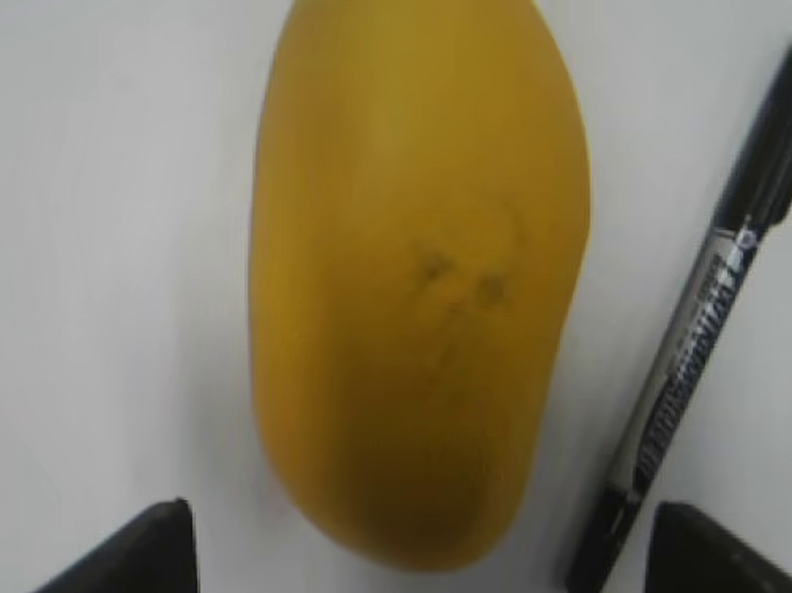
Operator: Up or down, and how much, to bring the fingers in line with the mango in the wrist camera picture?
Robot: Go 1.9 inches up.
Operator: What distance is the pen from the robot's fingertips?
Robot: It's 4.7 inches.
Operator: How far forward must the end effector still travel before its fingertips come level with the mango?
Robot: The mango is 0.9 inches ahead.
